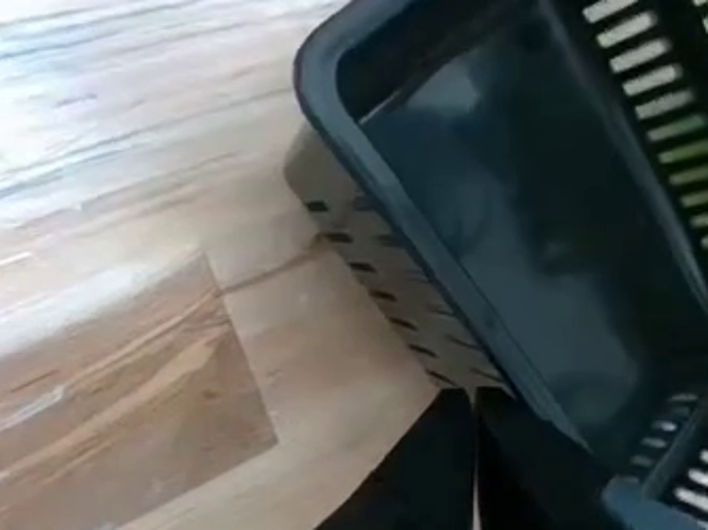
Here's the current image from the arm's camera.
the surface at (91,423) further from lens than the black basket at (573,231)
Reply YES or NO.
NO
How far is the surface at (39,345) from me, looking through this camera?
120 millimetres
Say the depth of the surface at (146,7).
129 millimetres
